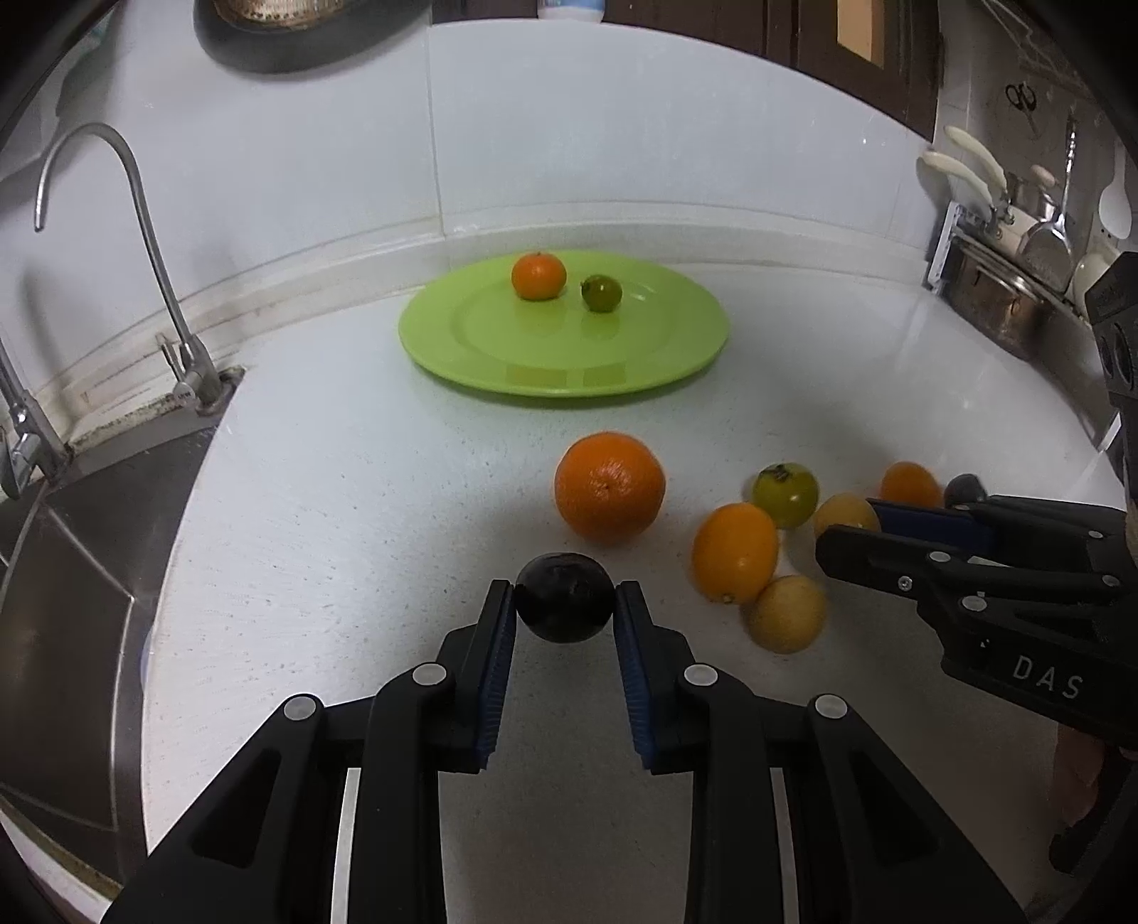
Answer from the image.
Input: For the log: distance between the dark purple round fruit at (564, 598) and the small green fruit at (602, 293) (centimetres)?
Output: 23.7 centimetres.
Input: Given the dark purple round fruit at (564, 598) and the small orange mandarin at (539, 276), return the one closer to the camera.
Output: The dark purple round fruit.
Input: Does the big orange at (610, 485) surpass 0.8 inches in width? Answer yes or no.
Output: Yes.
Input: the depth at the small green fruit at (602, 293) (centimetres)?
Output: 28.3 centimetres.
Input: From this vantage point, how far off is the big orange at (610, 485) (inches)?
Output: 5.8 inches.
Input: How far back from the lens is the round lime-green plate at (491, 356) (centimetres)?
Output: 25.0 centimetres.
